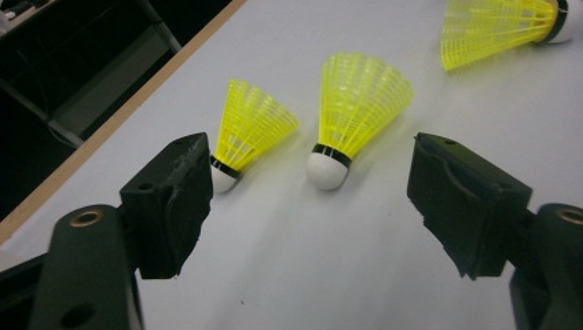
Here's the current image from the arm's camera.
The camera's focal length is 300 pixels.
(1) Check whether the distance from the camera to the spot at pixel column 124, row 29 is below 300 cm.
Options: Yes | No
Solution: Yes
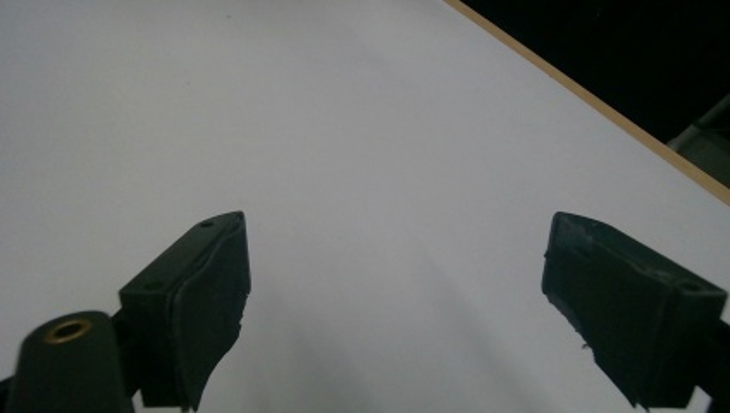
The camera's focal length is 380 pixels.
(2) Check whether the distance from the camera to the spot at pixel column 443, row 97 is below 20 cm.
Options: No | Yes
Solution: No
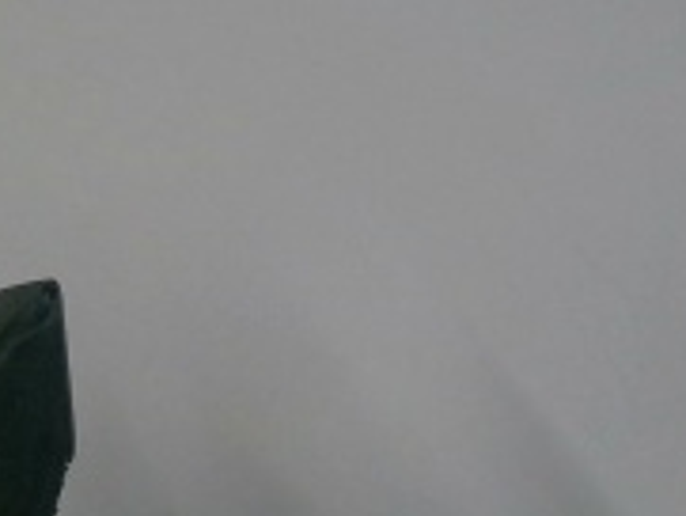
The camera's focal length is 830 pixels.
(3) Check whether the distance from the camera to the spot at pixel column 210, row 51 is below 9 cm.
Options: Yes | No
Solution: No
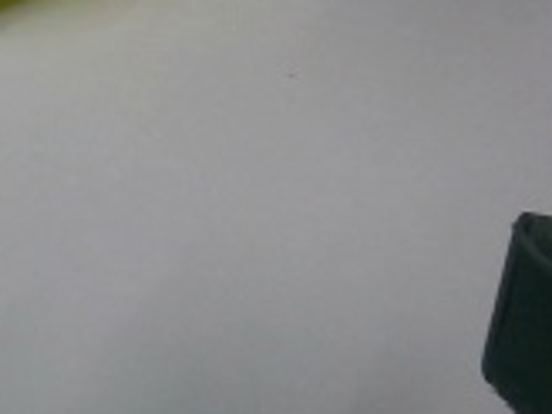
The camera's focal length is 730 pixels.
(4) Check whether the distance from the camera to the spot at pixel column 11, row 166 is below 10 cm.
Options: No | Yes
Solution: No
